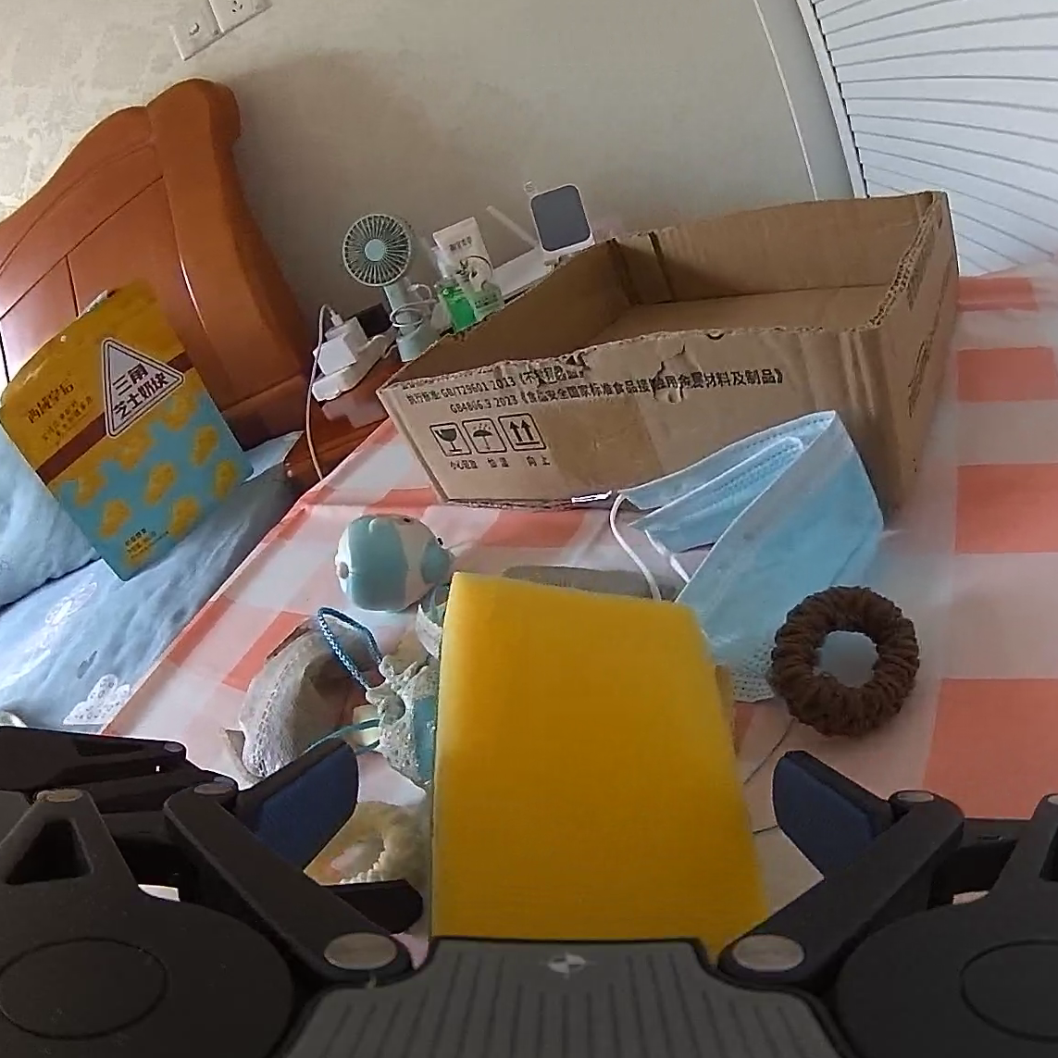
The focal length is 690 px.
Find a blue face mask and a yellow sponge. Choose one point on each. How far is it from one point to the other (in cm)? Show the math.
Blue face mask: at (776, 504), depth ≈ 21.0 cm
Yellow sponge: at (591, 773), depth ≈ 12.5 cm
Difference across the image ≈ 8.6 cm
Depth difference = 21.0 − 12.5 = 8.5 cm
Total distance = √(difference across the image² + depth difference²) = √(8.6² + 8.5²) = 12.1 cm
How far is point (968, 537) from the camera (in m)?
0.217
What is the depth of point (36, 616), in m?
0.844
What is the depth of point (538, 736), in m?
0.129
